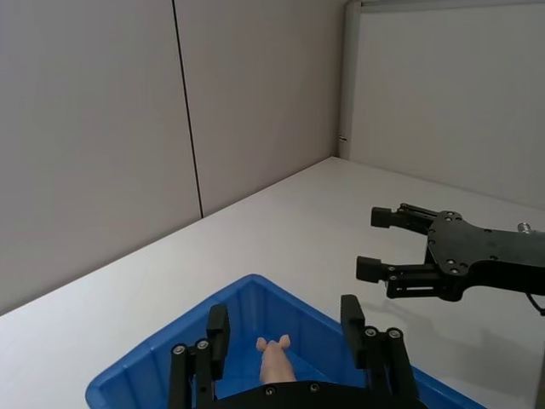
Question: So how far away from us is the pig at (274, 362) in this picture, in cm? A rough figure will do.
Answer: 29

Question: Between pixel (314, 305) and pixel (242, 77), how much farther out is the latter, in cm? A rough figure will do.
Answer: 17

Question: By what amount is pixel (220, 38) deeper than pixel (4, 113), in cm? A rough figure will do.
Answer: 18

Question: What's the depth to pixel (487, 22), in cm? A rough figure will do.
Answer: 58

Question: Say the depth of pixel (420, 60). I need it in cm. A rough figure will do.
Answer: 67

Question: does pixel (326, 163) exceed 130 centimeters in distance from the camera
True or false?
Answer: false

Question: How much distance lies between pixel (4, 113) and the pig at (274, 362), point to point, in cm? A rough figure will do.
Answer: 37

